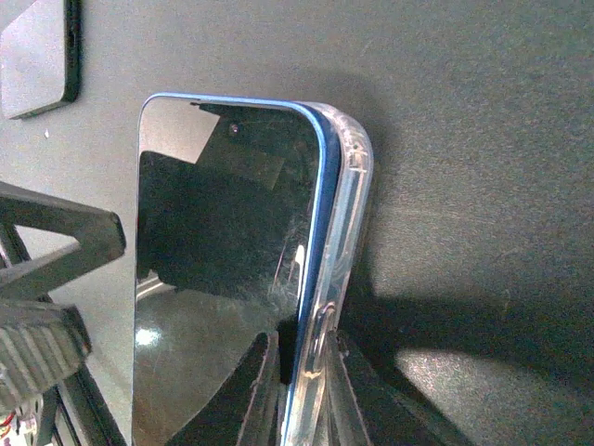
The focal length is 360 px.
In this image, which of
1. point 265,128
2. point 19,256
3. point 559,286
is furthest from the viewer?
point 19,256

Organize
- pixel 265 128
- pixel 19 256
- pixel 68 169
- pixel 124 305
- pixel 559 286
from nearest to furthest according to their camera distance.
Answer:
1. pixel 559 286
2. pixel 265 128
3. pixel 124 305
4. pixel 68 169
5. pixel 19 256

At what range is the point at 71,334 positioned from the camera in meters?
0.082

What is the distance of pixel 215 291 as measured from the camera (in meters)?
0.105

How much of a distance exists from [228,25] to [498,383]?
0.133 meters

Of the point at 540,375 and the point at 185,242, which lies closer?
the point at 540,375

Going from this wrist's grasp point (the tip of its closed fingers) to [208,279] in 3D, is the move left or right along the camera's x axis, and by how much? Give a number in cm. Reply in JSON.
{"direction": "left", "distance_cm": 2.8}

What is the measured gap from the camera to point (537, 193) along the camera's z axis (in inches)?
2.72

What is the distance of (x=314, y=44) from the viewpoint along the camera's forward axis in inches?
4.06

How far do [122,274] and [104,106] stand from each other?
0.093 metres

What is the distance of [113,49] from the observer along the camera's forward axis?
18.9 cm

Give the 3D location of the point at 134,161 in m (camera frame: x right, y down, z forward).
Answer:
(-0.078, -0.031, 0.177)

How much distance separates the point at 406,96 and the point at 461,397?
0.228 feet

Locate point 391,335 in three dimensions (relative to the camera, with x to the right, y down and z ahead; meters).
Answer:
(0.024, 0.028, 0.090)

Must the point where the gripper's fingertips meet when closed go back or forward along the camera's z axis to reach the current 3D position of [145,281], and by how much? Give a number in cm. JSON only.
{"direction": "forward", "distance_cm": 3.1}

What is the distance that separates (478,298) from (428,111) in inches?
1.68

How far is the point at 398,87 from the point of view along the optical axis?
0.087m

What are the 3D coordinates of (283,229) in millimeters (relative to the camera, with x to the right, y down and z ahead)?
(-2, 1, 87)

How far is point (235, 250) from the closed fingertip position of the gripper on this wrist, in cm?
3.2

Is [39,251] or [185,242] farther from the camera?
[39,251]

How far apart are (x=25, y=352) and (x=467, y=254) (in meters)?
0.099

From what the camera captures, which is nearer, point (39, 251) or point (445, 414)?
point (445, 414)

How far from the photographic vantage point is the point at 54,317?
8.1 centimetres

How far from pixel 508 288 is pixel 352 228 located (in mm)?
34

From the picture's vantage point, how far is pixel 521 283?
0.071m

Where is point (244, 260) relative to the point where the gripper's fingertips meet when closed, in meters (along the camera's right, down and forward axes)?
(-0.016, -0.024, 0.001)

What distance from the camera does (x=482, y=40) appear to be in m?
0.075
